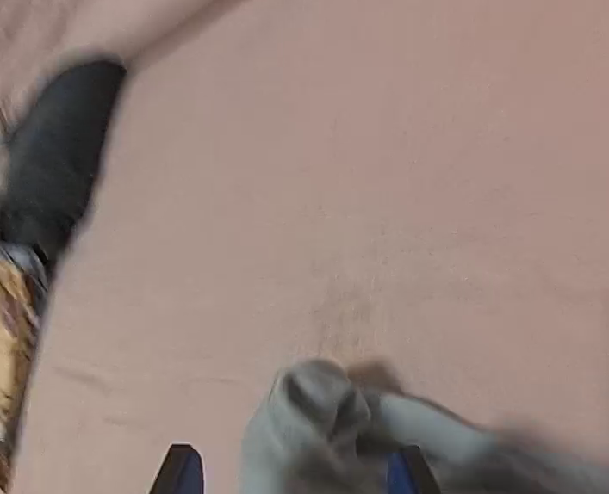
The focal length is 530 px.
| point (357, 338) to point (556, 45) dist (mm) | 139 |
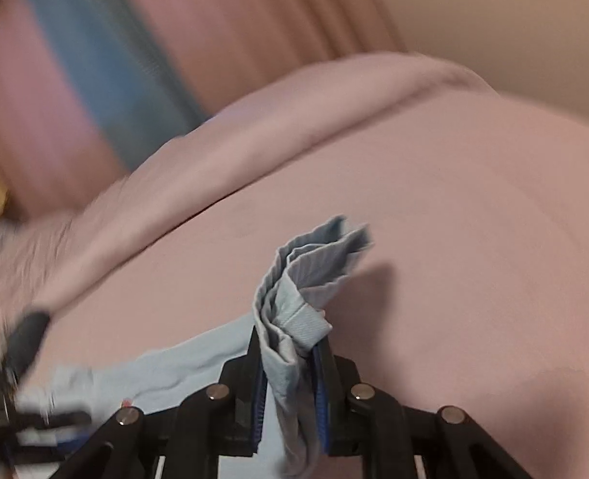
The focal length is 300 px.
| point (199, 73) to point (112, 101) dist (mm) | 438 |
